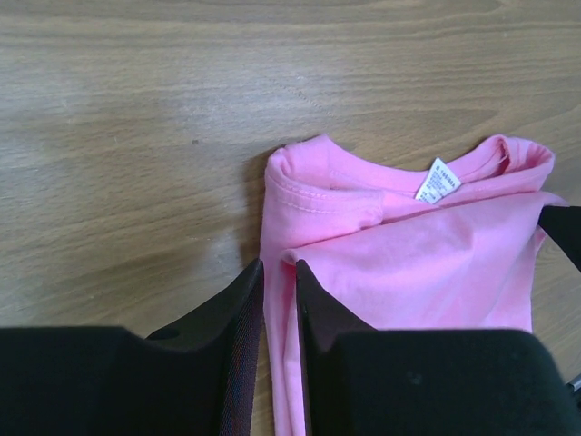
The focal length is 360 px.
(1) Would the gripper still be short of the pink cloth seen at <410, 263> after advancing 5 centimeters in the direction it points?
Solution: no
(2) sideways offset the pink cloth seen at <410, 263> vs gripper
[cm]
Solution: 6.8 centimeters to the right
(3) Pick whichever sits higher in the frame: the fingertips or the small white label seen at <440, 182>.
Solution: the small white label seen at <440, 182>
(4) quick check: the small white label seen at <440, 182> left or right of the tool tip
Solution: right
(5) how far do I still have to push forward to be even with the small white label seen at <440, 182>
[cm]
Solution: 9.5 centimeters
